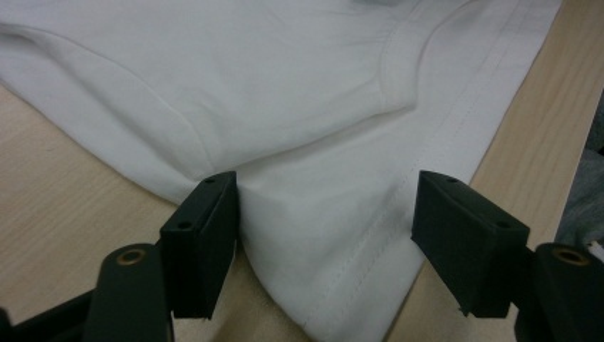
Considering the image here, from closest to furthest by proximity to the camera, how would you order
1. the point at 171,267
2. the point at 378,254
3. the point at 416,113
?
1. the point at 171,267
2. the point at 378,254
3. the point at 416,113

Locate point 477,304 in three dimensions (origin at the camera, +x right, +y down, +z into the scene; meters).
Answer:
(0.038, 0.029, 0.066)

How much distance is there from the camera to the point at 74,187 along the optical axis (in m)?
0.107

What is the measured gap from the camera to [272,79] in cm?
12.9

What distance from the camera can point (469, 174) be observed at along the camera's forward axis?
110mm

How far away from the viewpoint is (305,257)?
89 mm

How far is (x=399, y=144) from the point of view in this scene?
112 millimetres

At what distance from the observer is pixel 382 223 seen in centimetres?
9.6

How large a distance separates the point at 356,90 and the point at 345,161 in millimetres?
35

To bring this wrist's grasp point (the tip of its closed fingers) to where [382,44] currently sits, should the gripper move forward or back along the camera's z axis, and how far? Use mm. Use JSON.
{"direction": "forward", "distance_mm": 31}

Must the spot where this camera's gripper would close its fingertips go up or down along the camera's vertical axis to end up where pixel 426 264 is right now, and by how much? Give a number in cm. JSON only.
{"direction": "down", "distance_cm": 2.0}

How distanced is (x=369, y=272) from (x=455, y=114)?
7.6cm

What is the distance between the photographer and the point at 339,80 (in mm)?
128

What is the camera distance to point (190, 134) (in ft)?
0.348

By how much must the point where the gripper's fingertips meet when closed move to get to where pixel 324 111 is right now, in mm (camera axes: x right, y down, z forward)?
(-1, -30, 3)

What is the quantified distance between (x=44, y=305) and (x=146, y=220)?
0.135 feet

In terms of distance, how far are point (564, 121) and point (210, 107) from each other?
160mm

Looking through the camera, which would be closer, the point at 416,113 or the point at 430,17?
the point at 416,113

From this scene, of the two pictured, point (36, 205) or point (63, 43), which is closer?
point (36, 205)

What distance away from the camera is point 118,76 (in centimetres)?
12.5

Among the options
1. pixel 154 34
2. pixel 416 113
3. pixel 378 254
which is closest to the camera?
pixel 378 254

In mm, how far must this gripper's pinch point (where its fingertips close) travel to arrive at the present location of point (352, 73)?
54

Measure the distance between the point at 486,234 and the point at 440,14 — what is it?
0.464 feet

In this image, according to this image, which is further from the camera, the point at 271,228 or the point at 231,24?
the point at 231,24

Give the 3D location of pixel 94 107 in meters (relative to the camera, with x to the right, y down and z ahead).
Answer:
(-0.080, -0.025, 0.118)

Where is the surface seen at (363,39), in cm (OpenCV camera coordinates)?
(2.9, -6.3, 14.6)

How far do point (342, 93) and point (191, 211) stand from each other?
0.255 ft
